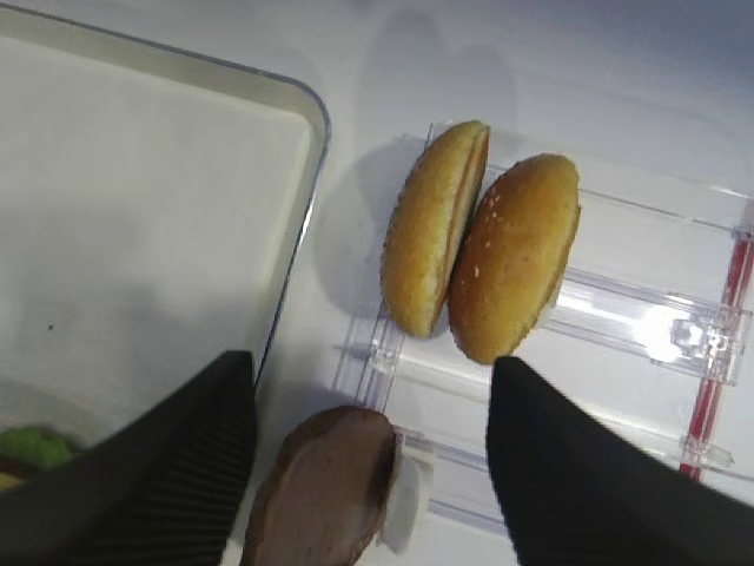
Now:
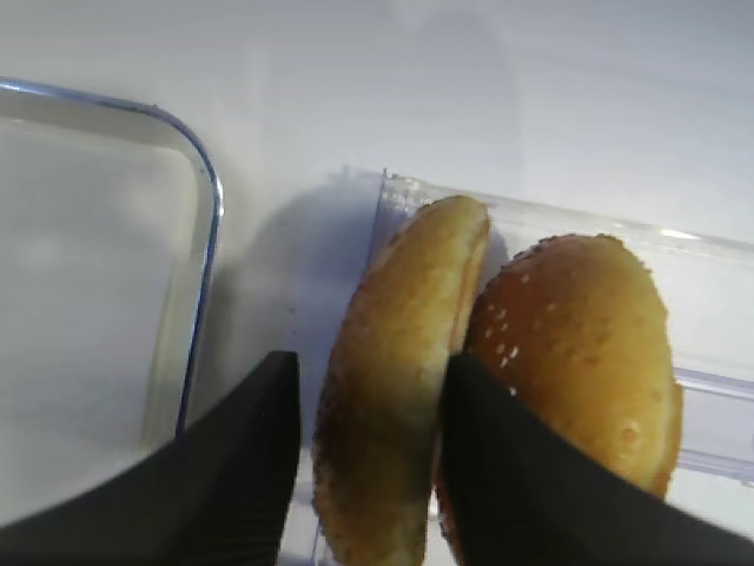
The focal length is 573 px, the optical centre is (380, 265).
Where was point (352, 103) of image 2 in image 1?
[412, 95]
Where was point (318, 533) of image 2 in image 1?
[365, 376]
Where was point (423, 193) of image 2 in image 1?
hidden
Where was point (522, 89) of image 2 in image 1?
[520, 93]
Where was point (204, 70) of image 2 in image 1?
[322, 70]
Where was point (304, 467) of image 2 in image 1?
[360, 329]
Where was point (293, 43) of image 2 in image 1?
[379, 57]
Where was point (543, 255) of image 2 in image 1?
[521, 164]
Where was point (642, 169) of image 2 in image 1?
[595, 147]
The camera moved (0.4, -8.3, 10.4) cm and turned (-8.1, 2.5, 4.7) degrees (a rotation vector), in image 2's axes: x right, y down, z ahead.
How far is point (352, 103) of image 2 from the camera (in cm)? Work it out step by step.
Same point in image 1: (412, 95)
Lens distortion: small
With the camera's turn undone = (412, 95) rotated by (8.1, -2.5, -4.7) degrees = (370, 1)
Disparity in y = 1 - 103 = -102 px
Pixels from centre = 1 - 265 = -264 px
Depth = (focal length * move down - pixels from centre * move ahead) / disparity = (573 * (-8.3) - (-264) * 10.4) / (-102) = (-4755.9 - (-2745.6)) / (-102) = -2010.3 / (-102) = 19.7 cm
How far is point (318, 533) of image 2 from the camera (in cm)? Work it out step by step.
Same point in image 1: (365, 376)
Lens distortion: small
With the camera's turn undone = (365, 376) rotated by (8.1, -2.5, -4.7) degrees = (346, 296)
Disparity in y = 296 - 533 = -237 px
Pixels from centre = 296 - 265 = 31 px
Depth = (focal length * move down - pixels from centre * move ahead) / disparity = (573 * (-8.3) - 31 * 10.4) / (-237) = (-4755.9 - 322.4) / (-237) = -5078.3 / (-237) = 21.4 cm
